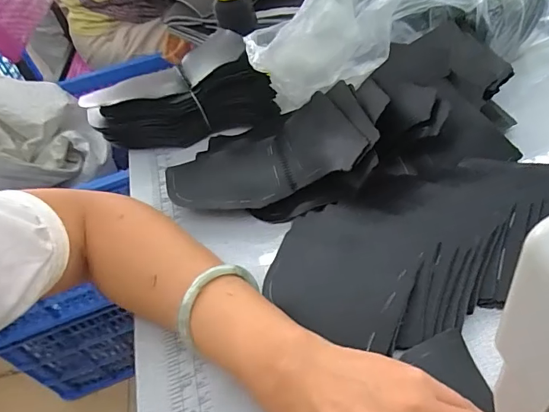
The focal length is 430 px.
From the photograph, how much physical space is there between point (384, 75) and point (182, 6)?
1.076 ft

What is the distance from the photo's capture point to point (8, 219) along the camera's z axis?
0.947 feet

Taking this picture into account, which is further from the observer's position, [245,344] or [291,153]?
[291,153]

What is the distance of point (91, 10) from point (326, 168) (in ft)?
3.05

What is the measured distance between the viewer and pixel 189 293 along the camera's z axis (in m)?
0.30

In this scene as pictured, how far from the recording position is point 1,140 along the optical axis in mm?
908

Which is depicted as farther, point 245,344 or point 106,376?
point 106,376

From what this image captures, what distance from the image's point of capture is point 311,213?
1.224 ft

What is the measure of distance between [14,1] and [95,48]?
1.153ft

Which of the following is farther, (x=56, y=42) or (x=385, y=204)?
(x=56, y=42)

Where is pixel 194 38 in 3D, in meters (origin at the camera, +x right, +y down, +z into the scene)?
(-0.108, -0.232, 0.582)

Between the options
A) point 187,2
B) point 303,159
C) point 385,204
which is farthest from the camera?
point 187,2

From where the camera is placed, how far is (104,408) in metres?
1.17

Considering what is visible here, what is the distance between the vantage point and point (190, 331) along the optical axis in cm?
29.3

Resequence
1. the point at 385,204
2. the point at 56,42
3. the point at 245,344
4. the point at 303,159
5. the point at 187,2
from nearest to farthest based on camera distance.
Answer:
the point at 245,344
the point at 385,204
the point at 303,159
the point at 187,2
the point at 56,42

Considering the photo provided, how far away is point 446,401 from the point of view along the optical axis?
22.7 centimetres

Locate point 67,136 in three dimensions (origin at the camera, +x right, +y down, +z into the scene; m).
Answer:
(-0.419, -0.149, 0.919)

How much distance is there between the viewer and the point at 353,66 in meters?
0.39

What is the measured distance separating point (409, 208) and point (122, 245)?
0.723 feet

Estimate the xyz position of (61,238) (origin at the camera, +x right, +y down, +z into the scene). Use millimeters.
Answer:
(-145, 20, 319)

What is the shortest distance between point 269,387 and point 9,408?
1152 millimetres

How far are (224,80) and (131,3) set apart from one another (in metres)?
0.73

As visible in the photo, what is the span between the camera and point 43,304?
87.6 centimetres
